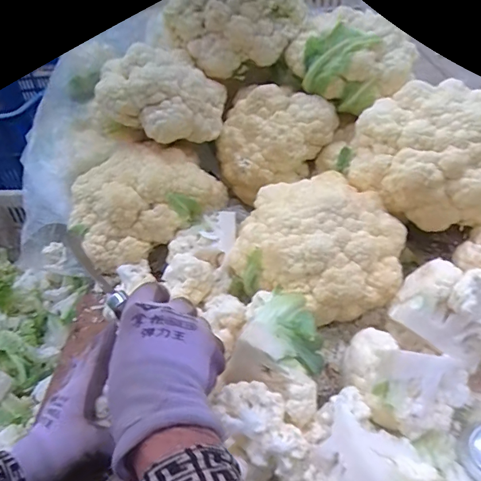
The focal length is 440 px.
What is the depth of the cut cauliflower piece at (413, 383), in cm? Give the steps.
Edges: (347, 348), (466, 402)
Physical span ~ 11.5 cm
Span in pixels = sqrt((466 - 347)**2 + (402 - 348)**2) = 131 px
Depth = focal length * physical span / span in pixels = 440 * 11.5 / 131 = 38.6 cm
